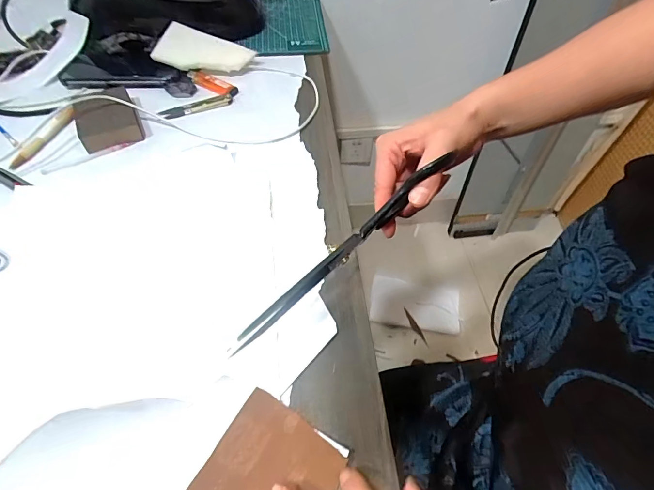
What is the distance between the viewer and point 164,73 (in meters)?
0.564

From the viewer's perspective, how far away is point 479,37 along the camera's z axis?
2.895ft

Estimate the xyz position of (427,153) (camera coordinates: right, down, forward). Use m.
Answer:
(0.082, -0.074, 0.311)

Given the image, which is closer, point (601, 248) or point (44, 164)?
point (601, 248)

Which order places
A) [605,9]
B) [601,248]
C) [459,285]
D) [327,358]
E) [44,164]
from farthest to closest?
[459,285] → [605,9] → [44,164] → [327,358] → [601,248]

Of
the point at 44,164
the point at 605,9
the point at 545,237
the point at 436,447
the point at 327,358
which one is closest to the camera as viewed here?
the point at 327,358

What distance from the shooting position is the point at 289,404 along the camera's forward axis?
0.301 metres

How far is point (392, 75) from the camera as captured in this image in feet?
3.024

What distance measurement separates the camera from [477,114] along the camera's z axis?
1.091 ft

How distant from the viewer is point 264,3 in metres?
0.730

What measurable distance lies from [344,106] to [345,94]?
0.035 m

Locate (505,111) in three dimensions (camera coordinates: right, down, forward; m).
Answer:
(0.162, -0.121, 0.346)

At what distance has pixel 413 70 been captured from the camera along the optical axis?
926 millimetres

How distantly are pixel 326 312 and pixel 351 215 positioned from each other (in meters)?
0.910

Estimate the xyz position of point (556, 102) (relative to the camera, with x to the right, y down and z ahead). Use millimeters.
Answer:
(210, -130, 349)

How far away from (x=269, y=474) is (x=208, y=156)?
356 mm

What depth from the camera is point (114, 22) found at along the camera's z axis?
631mm

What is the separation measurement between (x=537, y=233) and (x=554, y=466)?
1.320 meters

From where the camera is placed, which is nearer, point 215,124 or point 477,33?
point 215,124

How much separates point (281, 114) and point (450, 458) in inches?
17.91

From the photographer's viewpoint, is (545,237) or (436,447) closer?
(436,447)

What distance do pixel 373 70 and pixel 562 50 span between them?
60.1 cm

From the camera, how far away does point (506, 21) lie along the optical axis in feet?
2.853
